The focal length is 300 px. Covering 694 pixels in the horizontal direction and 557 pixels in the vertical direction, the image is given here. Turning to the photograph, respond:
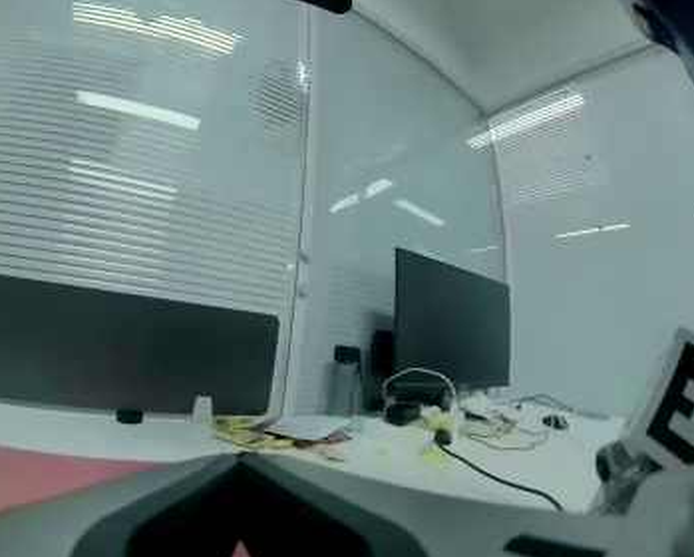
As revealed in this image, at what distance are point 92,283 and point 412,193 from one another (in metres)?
1.096

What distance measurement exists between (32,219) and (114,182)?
0.197m

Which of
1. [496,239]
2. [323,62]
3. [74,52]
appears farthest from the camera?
[496,239]

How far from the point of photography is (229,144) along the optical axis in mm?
708

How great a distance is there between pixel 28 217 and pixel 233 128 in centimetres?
55.2

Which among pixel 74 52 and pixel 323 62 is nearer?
pixel 74 52

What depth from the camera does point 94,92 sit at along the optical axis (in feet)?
1.593

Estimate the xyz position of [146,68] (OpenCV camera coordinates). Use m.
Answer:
(-0.462, -0.572, 0.579)

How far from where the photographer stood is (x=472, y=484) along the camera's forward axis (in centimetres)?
46.4

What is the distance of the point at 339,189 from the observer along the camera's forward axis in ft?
3.042

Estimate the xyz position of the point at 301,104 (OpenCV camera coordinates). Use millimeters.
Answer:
(-112, -550, 892)

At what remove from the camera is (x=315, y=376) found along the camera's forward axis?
78.9cm

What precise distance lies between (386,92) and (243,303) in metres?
1.068

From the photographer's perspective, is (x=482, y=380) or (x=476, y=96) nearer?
(x=482, y=380)

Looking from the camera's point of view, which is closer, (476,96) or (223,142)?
(223,142)

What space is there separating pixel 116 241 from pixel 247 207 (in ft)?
1.084

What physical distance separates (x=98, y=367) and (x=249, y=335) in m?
0.330

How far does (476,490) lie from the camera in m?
0.441

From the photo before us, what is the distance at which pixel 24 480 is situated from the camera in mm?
153

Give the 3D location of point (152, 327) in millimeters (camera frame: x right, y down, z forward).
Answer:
(-373, 93, 491)

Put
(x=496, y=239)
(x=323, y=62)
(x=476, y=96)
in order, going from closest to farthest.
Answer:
1. (x=323, y=62)
2. (x=496, y=239)
3. (x=476, y=96)

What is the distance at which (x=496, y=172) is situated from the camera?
183.6 centimetres

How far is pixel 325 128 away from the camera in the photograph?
93.3 centimetres
